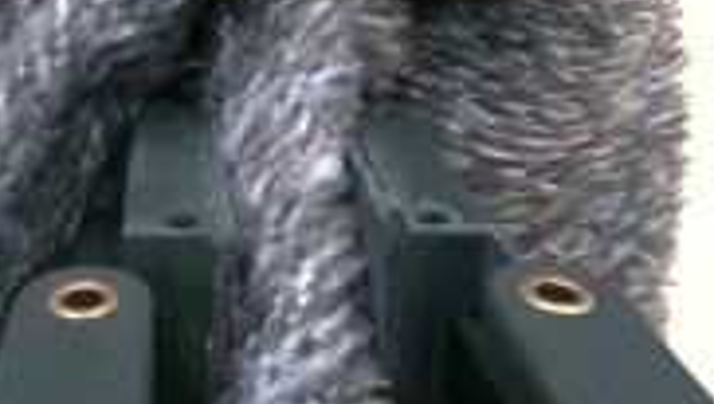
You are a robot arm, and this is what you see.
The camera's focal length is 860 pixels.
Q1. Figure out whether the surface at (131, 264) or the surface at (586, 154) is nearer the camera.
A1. the surface at (131, 264)

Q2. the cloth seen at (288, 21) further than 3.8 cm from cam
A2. yes

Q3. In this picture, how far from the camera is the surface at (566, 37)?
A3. approximately 9.2 cm

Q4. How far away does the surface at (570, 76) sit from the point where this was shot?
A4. approximately 9.5 cm

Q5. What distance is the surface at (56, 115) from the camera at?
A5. approximately 7.2 cm

